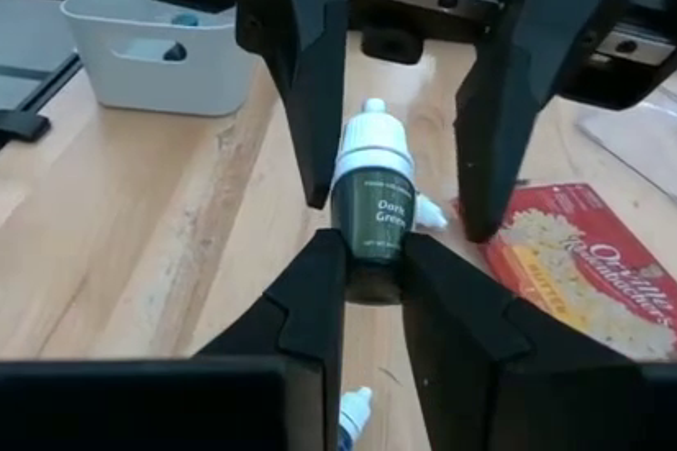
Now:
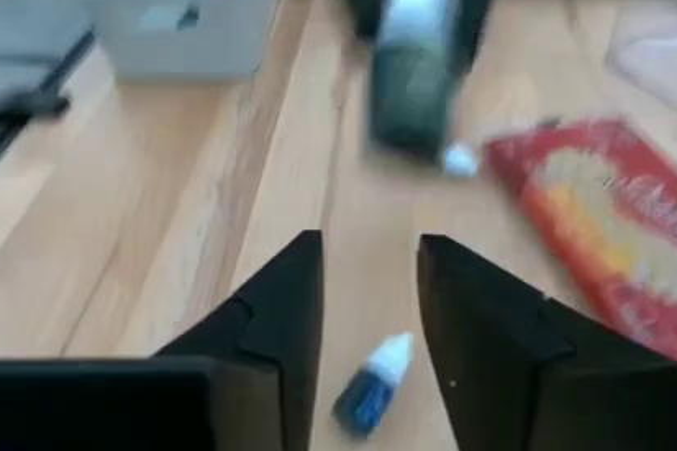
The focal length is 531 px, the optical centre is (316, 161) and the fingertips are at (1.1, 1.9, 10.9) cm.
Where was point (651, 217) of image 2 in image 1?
[608, 284]
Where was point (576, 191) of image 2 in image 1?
[540, 251]
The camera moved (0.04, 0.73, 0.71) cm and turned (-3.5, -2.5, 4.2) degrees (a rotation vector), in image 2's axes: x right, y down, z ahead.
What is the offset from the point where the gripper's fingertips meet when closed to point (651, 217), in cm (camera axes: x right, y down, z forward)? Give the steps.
Match in image 1: (608, 284)
Lens distortion: small, but there's too little parallax to triangulate reliably
Estimated depth ≈ 28.4 cm
Right of the camera ≈ 18.1 cm
Down from the camera ≈ 3.0 cm
From the fingertips = (right, down, depth) - fingertips = (18.1, 3.0, 28.4) - (1.1, 1.9, 10.9) = (17.0, 1.1, 17.5) cm
Is that point where the fingertips would close? no
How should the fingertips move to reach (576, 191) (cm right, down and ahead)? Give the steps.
Match in image 1: (540, 251)
Lens distortion: small, but there's too little parallax to triangulate reliably
Estimated depth ≈ 30.1 cm
Right of the camera = (x - centre x) * depth / focal length = (576 - 316) * 30.1 / 531 = 14.7 cm
Down from the camera = (y - centre y) * depth / focal length = (191 - 161) * 30.1 / 531 = 1.7 cm
From the fingertips = (right, down, depth) - fingertips = (14.7, 1.7, 30.1) - (1.1, 1.9, 10.9) = (13.6, -0.2, 19.2) cm
Is that point where the fingertips would close? no
